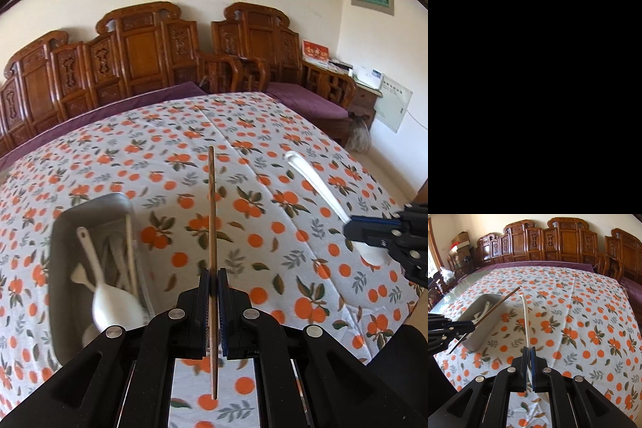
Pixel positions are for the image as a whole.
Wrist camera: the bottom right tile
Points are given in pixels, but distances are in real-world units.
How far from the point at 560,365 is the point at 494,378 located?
0.170 meters

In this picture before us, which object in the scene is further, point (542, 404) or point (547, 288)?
point (547, 288)

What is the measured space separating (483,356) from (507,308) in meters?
0.196

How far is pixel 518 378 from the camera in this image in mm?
71

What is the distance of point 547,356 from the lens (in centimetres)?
22.4

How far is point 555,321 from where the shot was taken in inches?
11.58

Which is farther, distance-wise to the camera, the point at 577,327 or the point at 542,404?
the point at 577,327

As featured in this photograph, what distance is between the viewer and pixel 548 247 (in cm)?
105.0

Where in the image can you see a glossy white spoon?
(526, 319)

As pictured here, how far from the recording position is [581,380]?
0.063 m

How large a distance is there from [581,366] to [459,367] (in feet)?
1.078

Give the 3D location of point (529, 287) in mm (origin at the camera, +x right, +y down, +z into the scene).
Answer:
(-25, -157, 452)

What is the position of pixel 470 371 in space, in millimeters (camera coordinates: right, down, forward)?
(-170, 133, 207)

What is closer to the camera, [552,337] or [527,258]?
[552,337]

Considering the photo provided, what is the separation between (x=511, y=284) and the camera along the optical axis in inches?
19.89

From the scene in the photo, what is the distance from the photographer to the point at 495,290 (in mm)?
483

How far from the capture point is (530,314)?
0.326m

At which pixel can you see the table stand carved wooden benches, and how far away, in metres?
(562,245), 0.963 metres

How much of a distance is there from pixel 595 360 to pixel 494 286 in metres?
0.566
